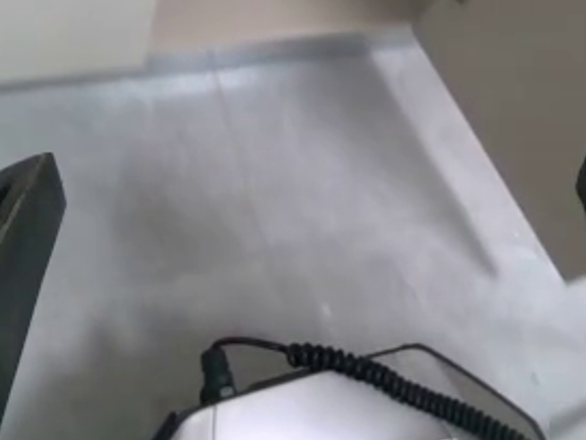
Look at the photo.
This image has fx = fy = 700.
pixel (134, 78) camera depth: 91.4 cm
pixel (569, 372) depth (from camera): 99.7 cm
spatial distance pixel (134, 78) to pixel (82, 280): 27.8 cm
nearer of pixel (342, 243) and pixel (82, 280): pixel (82, 280)
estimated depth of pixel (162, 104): 92.0 cm
